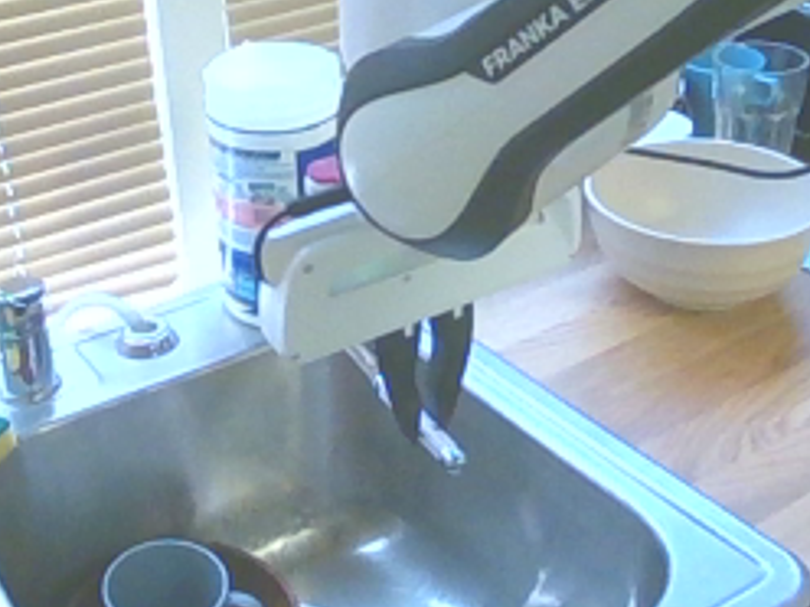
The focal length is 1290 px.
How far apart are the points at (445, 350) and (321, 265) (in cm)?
12.6
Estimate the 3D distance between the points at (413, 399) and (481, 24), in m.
0.34
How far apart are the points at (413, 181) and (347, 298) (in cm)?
18.8
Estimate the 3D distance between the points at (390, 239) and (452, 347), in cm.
10.6
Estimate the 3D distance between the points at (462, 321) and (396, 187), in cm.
24.9
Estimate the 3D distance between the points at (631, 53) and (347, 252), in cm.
26.7
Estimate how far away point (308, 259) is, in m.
0.69
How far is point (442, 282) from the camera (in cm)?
74.0
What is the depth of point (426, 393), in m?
0.78
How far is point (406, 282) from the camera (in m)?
0.73
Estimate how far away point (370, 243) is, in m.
0.70
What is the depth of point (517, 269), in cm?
76.4
